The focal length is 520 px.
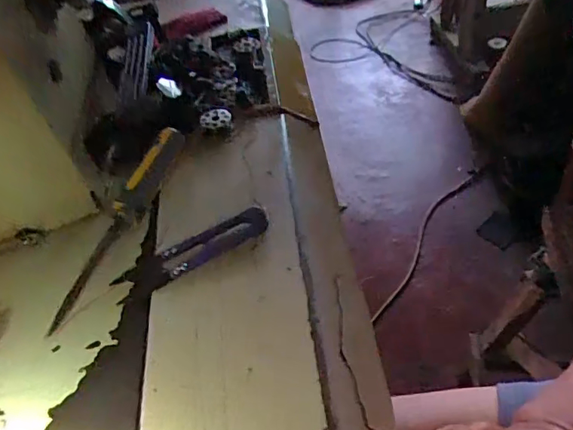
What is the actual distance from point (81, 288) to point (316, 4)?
224.9 centimetres

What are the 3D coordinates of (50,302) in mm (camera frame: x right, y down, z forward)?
(-141, 52, 321)

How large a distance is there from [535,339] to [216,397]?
2.449 ft

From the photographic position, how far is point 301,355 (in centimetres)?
27.3

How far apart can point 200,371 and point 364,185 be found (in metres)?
1.226

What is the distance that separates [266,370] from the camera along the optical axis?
0.887 ft

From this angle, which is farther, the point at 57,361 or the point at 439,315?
the point at 439,315

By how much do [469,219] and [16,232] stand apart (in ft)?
3.973

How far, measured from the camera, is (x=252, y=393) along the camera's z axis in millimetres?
262

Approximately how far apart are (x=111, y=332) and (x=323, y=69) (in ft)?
5.746

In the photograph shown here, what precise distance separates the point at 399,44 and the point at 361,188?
2.800 ft

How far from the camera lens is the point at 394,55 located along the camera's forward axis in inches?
76.85

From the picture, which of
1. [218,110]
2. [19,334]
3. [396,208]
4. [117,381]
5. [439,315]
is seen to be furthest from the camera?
[396,208]

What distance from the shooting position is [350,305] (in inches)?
12.56

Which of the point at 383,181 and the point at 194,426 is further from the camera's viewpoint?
the point at 383,181

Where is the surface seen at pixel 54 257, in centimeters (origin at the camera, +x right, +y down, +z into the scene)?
(-14.9, 2.8, 34.5)

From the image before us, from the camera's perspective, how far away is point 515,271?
1.255 meters

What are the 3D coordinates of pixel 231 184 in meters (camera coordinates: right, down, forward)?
(-0.039, -0.022, 0.376)

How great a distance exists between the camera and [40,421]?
0.270 meters

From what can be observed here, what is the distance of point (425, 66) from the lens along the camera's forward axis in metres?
1.889

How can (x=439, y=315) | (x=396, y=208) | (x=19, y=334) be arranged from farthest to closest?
1. (x=396, y=208)
2. (x=439, y=315)
3. (x=19, y=334)

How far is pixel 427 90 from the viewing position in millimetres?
1800

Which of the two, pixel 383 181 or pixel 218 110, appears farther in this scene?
pixel 383 181
